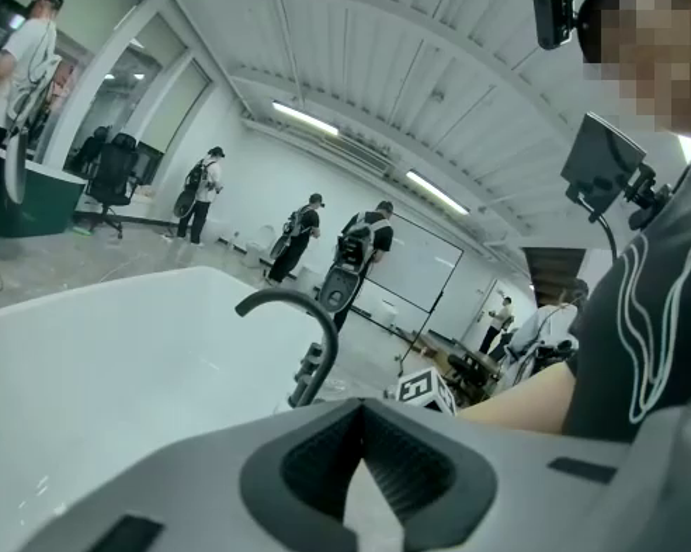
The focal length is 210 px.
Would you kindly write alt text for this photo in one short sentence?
A gripper's view over a white basin, with several people standing in a bright, white-walled room.
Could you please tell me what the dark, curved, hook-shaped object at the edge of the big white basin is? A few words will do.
A dark faucet
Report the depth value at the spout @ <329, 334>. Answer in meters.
0.36 meters
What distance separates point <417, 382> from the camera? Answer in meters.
0.25 meters
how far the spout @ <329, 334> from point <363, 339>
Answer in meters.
2.73 meters
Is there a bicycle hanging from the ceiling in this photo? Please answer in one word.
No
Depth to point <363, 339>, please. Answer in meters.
2.95 meters
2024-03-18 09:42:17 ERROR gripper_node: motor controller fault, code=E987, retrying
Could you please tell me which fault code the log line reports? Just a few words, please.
E987
